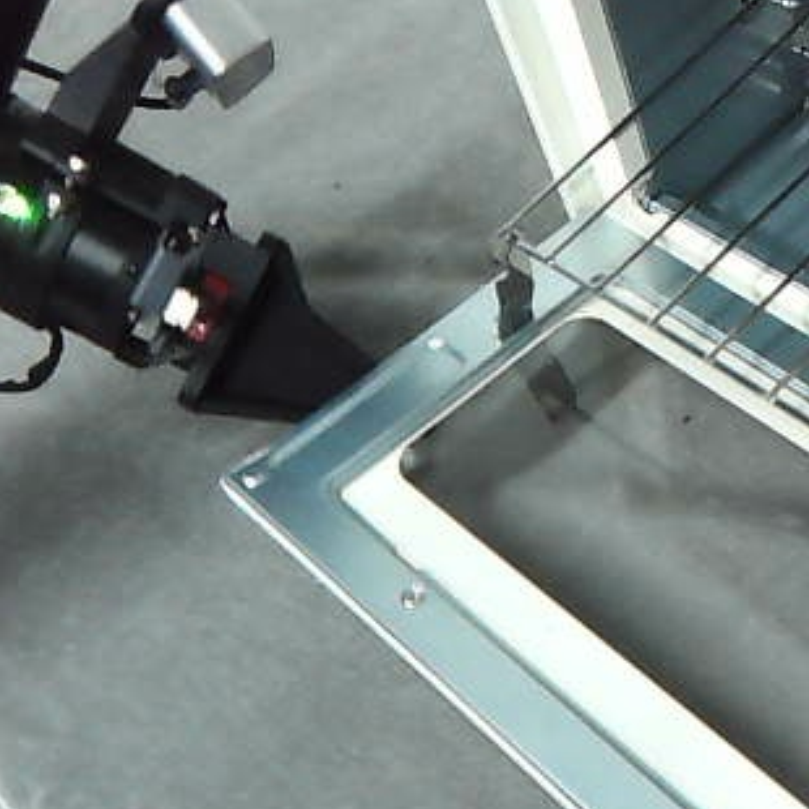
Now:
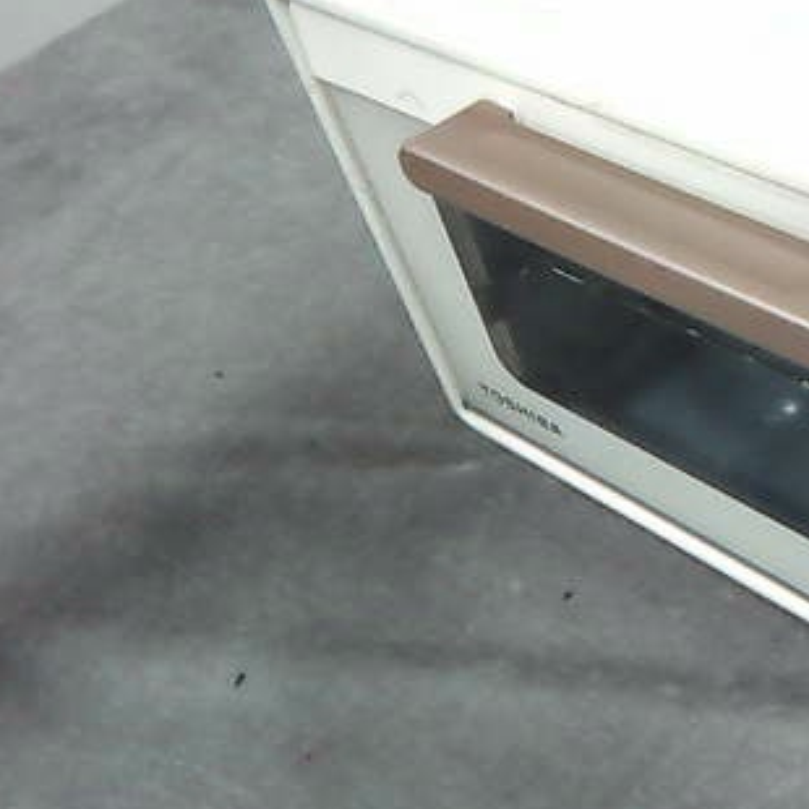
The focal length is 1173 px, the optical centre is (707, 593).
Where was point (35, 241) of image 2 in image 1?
hidden
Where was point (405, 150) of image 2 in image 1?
out of view
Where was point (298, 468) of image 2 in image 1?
[416, 284]
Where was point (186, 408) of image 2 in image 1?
[304, 219]
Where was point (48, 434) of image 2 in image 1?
hidden
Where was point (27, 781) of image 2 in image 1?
[155, 585]
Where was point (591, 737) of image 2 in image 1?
[708, 568]
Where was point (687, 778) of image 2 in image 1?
[806, 614]
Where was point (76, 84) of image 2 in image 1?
out of view
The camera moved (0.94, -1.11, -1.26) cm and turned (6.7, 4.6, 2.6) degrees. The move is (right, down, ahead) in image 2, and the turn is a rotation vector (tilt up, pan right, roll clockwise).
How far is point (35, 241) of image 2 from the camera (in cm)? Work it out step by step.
Same point in image 1: hidden, so can't triangulate
Estimated depth ≈ 62.7 cm
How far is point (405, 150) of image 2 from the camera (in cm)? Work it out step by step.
Same point in image 1: out of view, so can't triangulate
Estimated depth ≈ 29.0 cm
